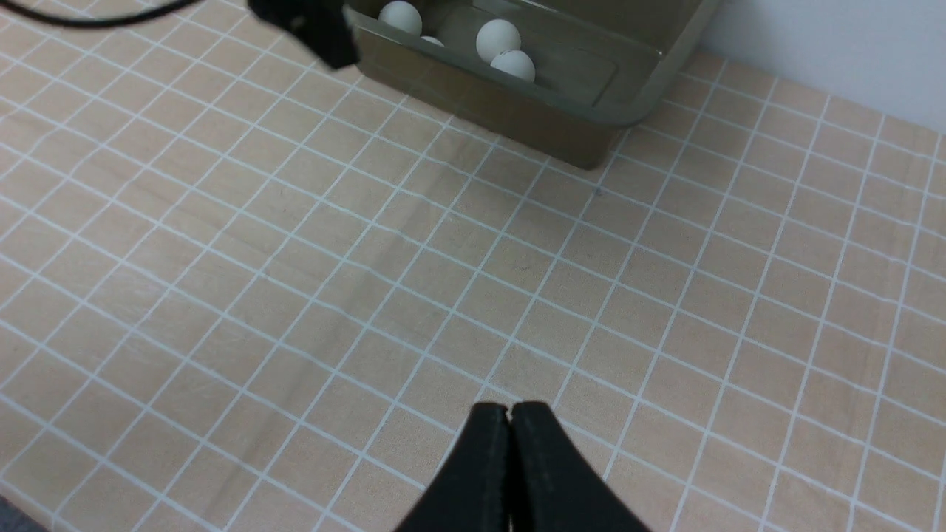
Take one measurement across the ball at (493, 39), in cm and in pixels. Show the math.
Physical size ≈ 3.8 cm
Opposite edges: (477, 48), (515, 29)
Apparent size = √((515 − 477)² + (48 − 29)²) = 42 px
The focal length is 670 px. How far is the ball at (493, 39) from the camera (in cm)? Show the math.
Distance from the camera = focal length × physical size ÷ apparent size = 670 × 3.8 ÷ 42 = 60.6 cm
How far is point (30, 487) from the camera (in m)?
0.419
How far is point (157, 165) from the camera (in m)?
0.556
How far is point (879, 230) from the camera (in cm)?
53.3
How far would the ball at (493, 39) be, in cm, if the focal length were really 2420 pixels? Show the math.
Distance from the camera = focal length × physical size ÷ apparent size = 2420 × 3.8 ÷ 42 = 219.0 cm
